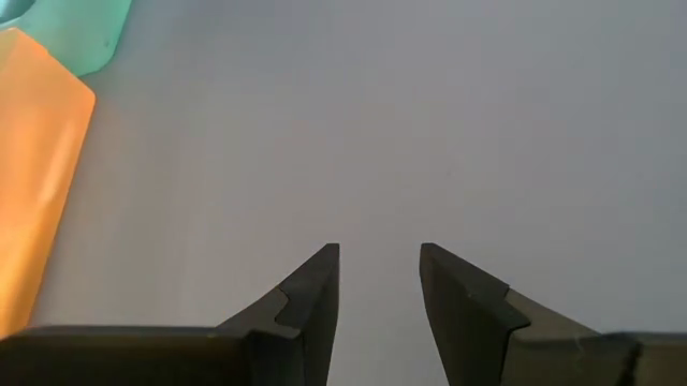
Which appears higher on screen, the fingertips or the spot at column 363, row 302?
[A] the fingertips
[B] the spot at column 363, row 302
[A] the fingertips
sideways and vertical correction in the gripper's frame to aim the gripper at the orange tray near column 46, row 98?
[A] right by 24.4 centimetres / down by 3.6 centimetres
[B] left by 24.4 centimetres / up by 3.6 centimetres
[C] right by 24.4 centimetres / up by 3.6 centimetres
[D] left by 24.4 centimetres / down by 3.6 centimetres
[B] left by 24.4 centimetres / up by 3.6 centimetres
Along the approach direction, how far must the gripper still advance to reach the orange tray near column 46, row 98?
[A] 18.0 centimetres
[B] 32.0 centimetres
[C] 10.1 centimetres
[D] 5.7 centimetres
[A] 18.0 centimetres
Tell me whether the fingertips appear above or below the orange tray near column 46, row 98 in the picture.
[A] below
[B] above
[A] below
